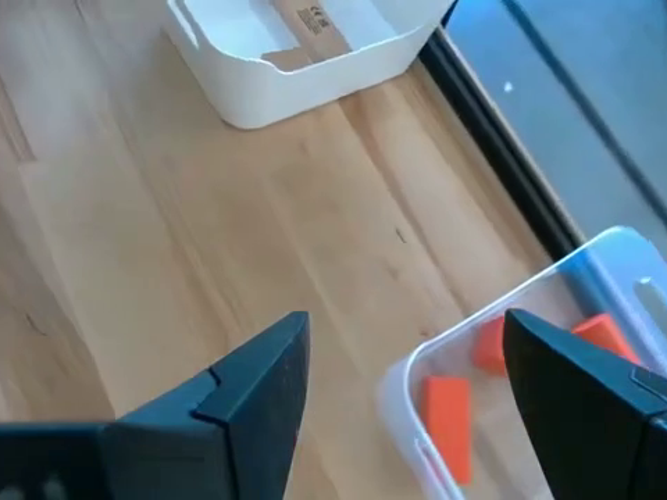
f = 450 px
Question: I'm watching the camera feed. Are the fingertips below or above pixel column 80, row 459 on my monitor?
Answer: The fingertips appear above pixel column 80, row 459 in the image.

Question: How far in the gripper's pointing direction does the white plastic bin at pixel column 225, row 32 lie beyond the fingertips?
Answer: I'd say 30.9 centimetres.

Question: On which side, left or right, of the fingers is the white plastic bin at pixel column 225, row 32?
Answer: Should be left.

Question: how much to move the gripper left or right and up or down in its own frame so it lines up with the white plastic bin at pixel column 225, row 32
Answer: It's 12.6 centimetres left and 9.4 centimetres up.

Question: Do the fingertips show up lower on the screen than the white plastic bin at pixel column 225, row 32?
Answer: Yes.

